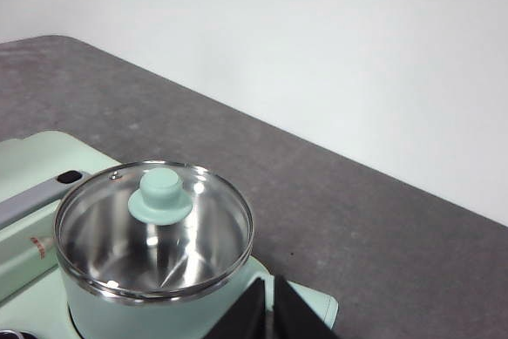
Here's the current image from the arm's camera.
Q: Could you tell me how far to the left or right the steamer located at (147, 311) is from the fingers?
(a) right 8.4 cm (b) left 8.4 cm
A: b
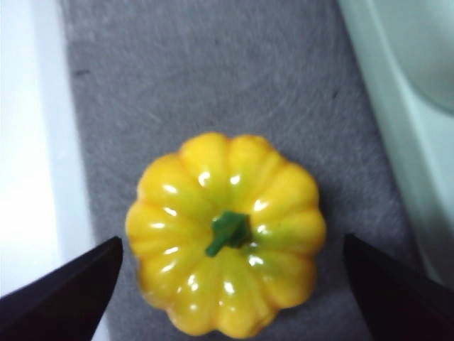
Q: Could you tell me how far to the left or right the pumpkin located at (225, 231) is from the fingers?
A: left 0.3 cm
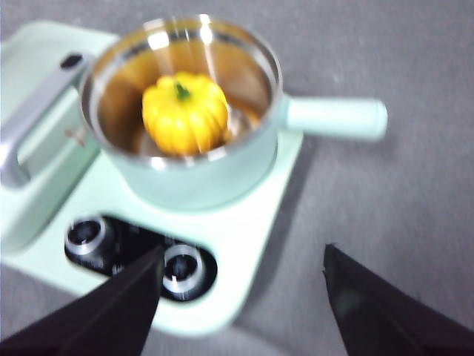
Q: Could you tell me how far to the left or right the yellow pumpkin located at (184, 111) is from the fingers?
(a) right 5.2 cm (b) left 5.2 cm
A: b
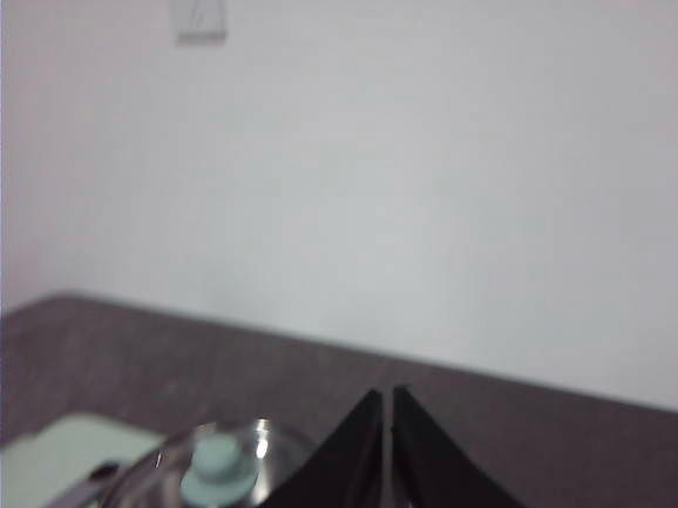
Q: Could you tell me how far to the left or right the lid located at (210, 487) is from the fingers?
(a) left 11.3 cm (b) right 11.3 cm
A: a
